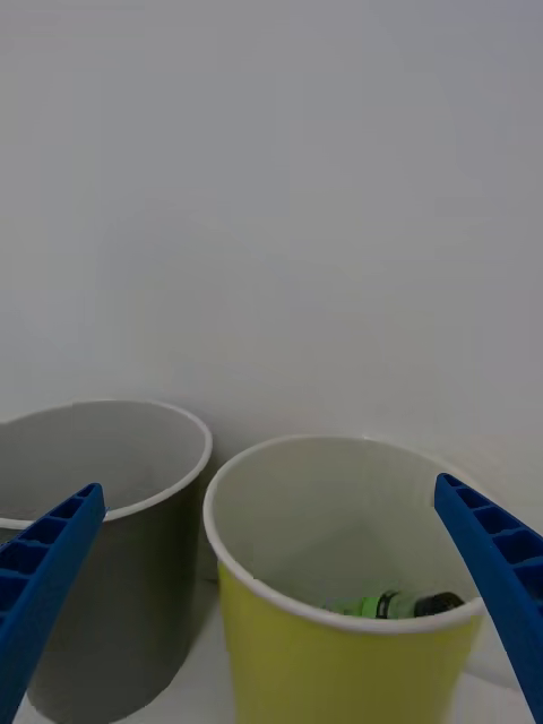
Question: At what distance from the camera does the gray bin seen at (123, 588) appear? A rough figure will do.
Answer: 0.33 m

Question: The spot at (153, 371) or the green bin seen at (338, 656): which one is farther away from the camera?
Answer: The spot at (153, 371)

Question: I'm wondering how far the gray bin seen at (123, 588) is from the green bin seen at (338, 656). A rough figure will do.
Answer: 0.17 m

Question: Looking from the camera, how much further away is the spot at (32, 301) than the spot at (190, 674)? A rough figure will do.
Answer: 0.08 m

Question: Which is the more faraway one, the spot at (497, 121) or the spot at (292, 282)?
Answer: The spot at (292, 282)

